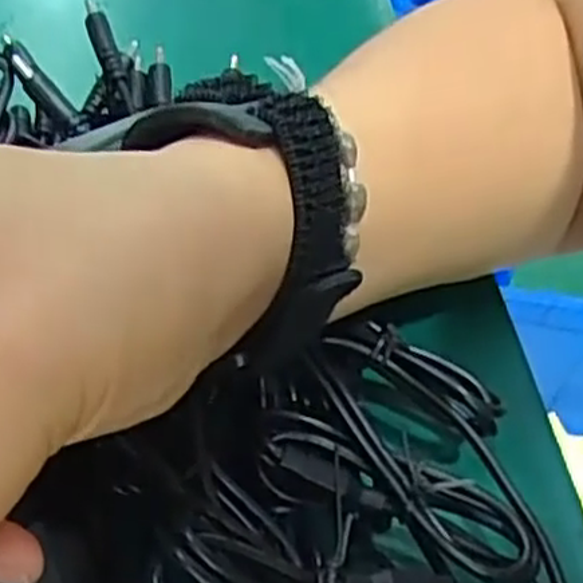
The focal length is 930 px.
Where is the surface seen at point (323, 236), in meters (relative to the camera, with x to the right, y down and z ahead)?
(0.006, -0.011, 0.197)

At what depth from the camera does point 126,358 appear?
0.141 m

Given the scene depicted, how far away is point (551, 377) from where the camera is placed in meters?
1.141

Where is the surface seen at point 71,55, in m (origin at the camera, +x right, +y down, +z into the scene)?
(-0.103, -0.110, 0.431)

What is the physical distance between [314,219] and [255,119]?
0.023m

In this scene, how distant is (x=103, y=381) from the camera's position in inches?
5.41

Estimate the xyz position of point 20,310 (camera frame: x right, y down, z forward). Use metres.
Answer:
(-0.040, 0.003, 0.133)

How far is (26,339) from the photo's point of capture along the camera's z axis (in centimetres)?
13.1

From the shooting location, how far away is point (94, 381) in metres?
0.136

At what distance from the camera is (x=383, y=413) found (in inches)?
11.39

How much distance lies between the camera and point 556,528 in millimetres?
272

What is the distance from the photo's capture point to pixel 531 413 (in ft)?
0.976

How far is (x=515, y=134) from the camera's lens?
0.273m
